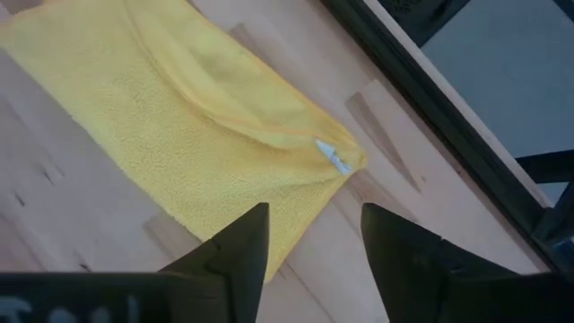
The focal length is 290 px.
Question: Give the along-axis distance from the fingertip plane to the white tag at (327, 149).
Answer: Roughly 14.7 centimeters

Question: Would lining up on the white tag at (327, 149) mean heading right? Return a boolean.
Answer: True

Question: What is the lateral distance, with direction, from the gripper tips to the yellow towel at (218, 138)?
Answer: 7.0 centimeters to the left

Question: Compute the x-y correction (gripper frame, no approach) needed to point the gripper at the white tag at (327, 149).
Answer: 2.4 centimeters to the right / 2.2 centimeters down

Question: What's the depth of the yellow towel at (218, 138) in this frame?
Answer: Roughly 24.9 centimeters

